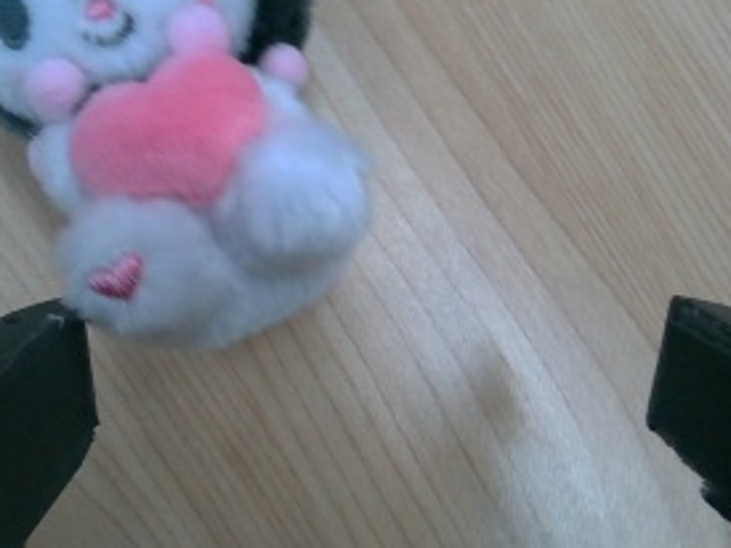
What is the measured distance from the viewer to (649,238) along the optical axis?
0.14 metres

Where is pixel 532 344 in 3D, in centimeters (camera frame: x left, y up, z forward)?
(-3.8, -1.6, 13.6)

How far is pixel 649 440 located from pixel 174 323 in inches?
4.27

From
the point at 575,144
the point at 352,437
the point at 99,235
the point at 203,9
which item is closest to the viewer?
the point at 99,235

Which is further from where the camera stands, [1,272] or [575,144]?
[575,144]

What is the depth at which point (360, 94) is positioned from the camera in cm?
14.6

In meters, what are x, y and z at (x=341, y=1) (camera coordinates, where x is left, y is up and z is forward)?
(0.006, 0.071, 0.151)

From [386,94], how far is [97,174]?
81mm

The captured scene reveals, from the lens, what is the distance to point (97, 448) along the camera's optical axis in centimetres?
12.2

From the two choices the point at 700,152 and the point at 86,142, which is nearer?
the point at 86,142

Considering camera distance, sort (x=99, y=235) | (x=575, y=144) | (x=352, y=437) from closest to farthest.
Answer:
(x=99, y=235) < (x=352, y=437) < (x=575, y=144)

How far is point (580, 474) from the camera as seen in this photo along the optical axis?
0.430 ft

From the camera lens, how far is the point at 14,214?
5.15 inches

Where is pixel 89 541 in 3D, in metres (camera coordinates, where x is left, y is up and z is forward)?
(0.059, -0.057, 0.118)

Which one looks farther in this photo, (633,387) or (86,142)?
(633,387)

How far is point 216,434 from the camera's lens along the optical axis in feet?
0.41

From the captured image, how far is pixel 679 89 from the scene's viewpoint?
155 millimetres

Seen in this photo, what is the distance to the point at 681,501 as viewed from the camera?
0.13 m

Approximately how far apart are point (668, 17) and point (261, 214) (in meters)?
0.13

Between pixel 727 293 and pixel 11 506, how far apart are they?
0.496 feet

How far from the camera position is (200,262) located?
0.289 ft

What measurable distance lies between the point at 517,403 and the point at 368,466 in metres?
0.04

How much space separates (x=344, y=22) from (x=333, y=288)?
0.07 meters
